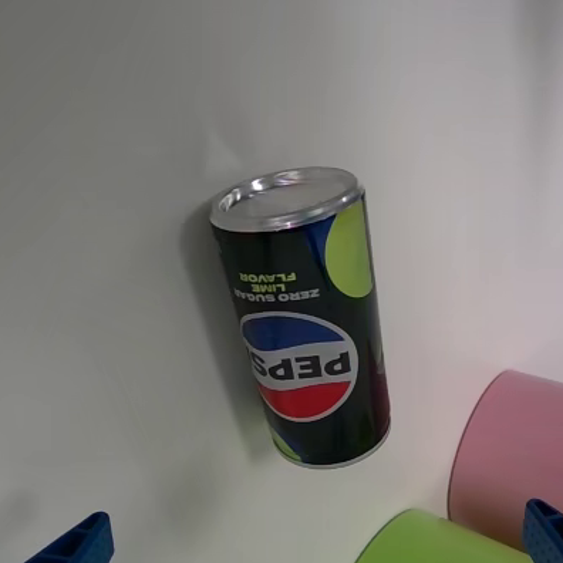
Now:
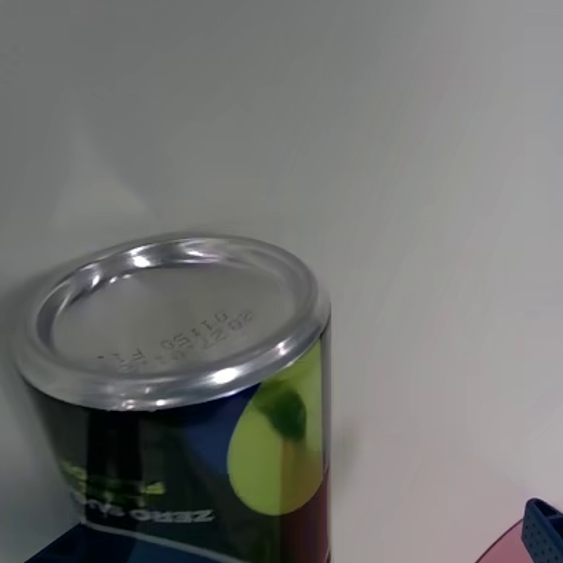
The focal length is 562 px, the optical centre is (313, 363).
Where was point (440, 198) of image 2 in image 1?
[386, 133]
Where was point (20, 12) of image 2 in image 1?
[194, 64]
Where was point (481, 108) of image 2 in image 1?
[396, 74]
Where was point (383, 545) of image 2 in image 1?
[403, 397]
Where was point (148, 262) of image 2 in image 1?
[262, 187]
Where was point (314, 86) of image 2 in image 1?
[314, 76]
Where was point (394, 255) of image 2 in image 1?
[369, 173]
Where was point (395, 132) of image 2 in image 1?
[356, 96]
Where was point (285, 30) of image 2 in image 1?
[296, 49]
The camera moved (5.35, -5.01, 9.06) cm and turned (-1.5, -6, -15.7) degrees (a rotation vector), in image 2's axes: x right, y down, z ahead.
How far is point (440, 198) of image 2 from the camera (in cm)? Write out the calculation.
Match in image 1: (386, 133)
Lens distortion: small
Without the rotation = (386, 133) rotated by (1.5, 6, 15.7) degrees = (512, 147)
Shift in x = 512 - 440 = 72 px
Pixels from centre = 512 - 313 = 199 px
Depth = (focal length · move right - pixels from centre · move ahead) / shift = (562 · 5.35 - 199 · 9.06) / 72 = (3006.7 - 1802.94) / 72 = 1203.76 / 72 = 16.7 cm
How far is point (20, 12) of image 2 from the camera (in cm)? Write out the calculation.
Match in image 1: (194, 64)
Lens distortion: too large to triangulate
Depth by eye ≈ 8.5 cm
